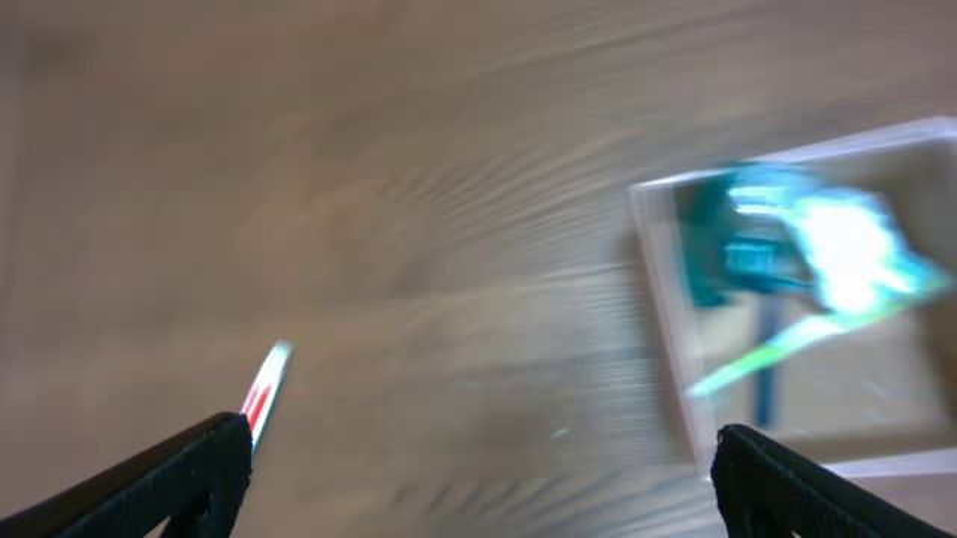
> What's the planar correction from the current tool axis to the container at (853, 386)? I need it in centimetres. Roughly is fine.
You'd move 28cm right and 16cm down.
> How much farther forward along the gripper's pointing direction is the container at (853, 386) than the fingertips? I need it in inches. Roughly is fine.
Around 8in forward.
